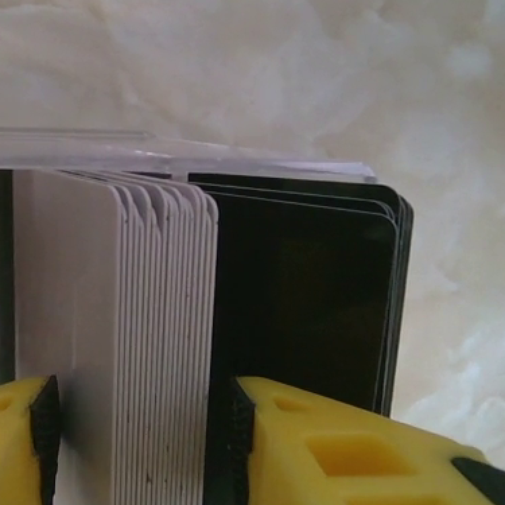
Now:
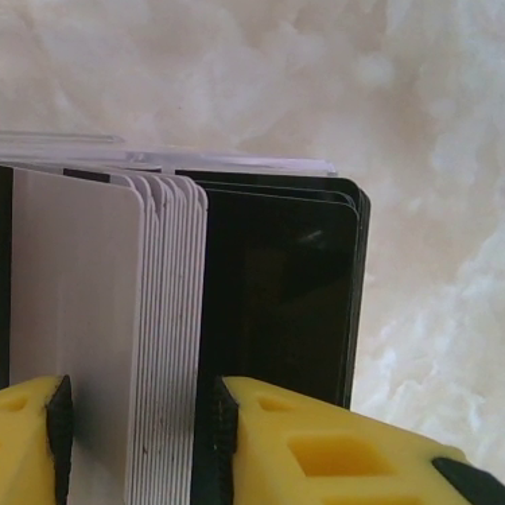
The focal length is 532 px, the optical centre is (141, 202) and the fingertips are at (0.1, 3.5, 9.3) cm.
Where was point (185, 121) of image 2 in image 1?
[256, 117]
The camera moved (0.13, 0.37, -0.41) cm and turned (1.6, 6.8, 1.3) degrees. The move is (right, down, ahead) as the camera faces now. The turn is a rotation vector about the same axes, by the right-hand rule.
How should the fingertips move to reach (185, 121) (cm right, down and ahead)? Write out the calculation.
In image 1: (256, 117)
Lens distortion: small
Corrected for the turn = (256, 117) rotated by (-1.6, -6.8, -1.3) degrees = (189, 132)
Parallax in y = 132 - 121 = 11 px
Pixels from centre = 132 - 202 = -70 px
Depth = (focal length * move down - pixels from centre * move ahead) / parallax = (532 * 0.37 - (-70) * (-0.41)) / 11 = (196.84 - 28.7) / 11 = 168.14 / 11 = 15.3 cm
Right of the camera = (x - centre x) * depth / focal length = (185 - 141) * 15.3 / 532 = 1.3 cm
Down from the camera = (y - centre y) * depth / focal length = (121 - 202) * 15.3 / 532 = -2.3 cm
Offset = (right, down, depth) - fingertips = (1.3, -2.3, 15.3) - (0.1, 3.5, 9.3) = (1.2, -5.8, 6.0) cm
Between the fingers? no
